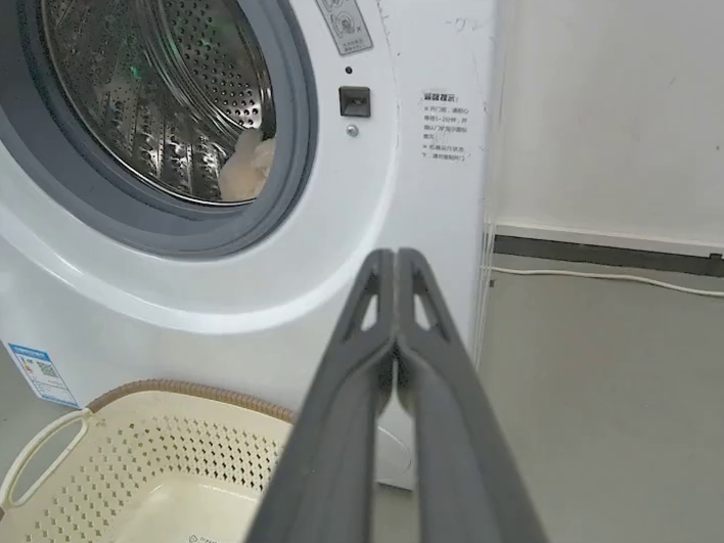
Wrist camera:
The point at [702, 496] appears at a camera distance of 23.1 inches.
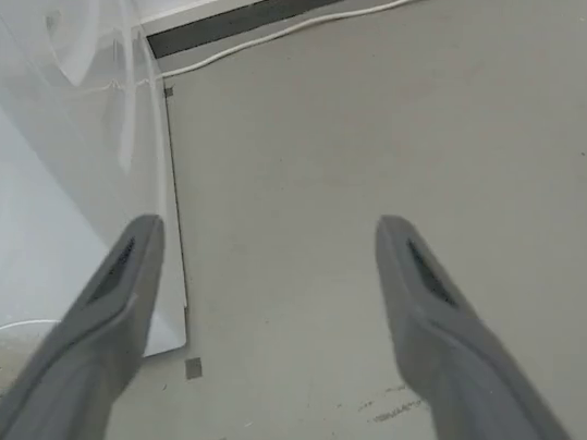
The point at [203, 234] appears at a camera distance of 24.7 inches.
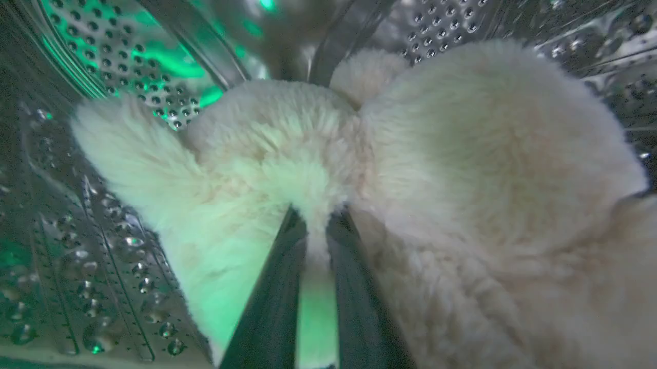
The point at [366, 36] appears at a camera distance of 11.1 inches.
